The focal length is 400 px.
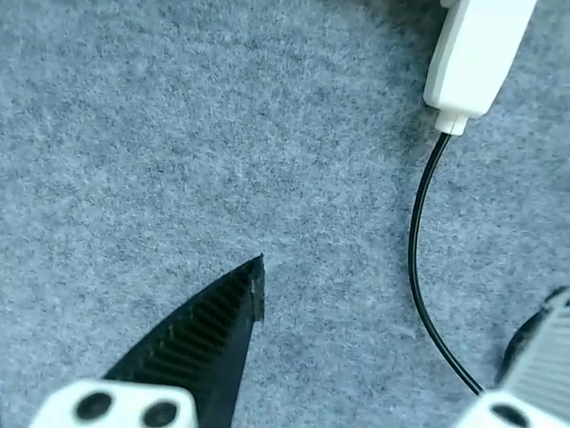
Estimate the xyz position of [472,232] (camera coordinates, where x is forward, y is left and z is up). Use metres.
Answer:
(0.167, -0.077, -0.007)

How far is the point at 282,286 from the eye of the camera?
0.607 feet

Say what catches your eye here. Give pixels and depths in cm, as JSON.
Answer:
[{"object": "adapter", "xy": [473, 53], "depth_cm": 12.4}]

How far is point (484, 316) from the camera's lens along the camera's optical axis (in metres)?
0.177

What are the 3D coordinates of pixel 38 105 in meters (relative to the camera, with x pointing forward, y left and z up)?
(0.176, 0.107, 0.047)

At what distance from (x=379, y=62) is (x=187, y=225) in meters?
0.106

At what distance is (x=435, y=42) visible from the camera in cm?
14.9

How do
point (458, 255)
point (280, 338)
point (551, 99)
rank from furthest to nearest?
point (280, 338), point (458, 255), point (551, 99)

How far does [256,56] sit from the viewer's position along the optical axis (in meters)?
0.158

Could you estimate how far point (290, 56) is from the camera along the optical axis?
157mm

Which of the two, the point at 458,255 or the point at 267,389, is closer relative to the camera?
the point at 458,255

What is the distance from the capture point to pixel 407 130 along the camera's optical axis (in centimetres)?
15.9

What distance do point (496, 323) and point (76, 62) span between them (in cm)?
21.1

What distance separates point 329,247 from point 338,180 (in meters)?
0.030

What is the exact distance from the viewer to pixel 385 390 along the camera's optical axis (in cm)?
19.3

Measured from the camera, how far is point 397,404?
0.639ft

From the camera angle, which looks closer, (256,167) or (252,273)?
(252,273)

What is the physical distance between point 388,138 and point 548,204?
0.068 metres
